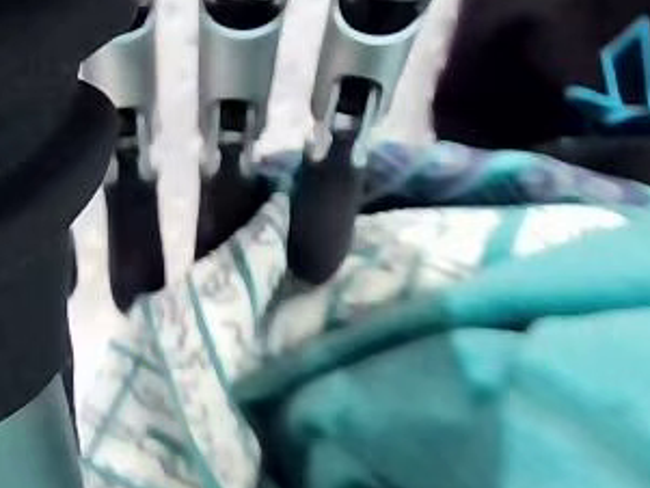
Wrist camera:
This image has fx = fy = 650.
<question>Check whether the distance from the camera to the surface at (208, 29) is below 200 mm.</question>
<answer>Yes.</answer>
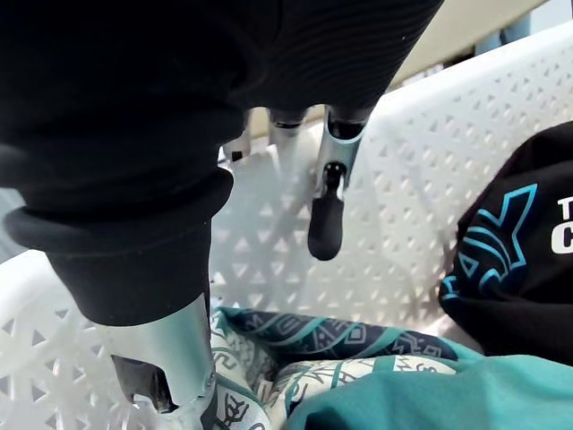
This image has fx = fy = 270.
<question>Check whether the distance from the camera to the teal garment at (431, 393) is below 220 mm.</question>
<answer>Yes.</answer>
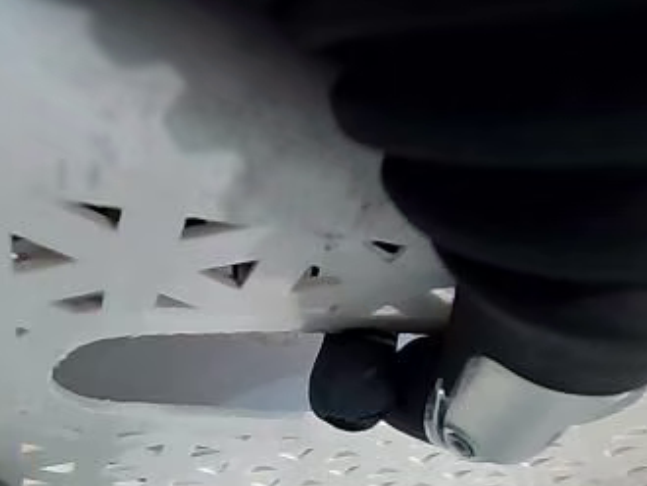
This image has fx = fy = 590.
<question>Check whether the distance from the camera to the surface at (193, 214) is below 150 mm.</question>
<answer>Yes.</answer>
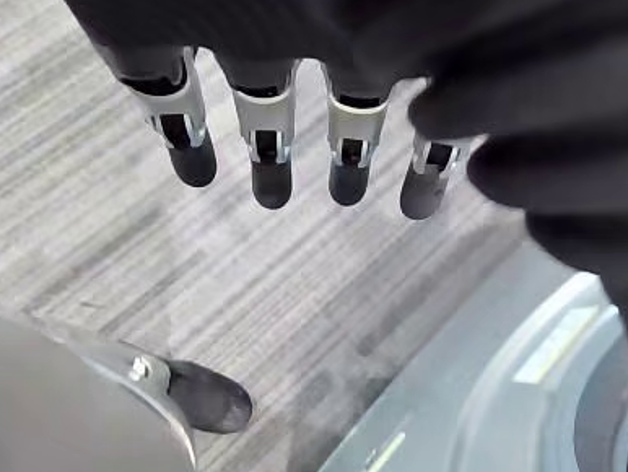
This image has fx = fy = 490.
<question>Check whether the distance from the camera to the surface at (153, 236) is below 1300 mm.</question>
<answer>Yes.</answer>
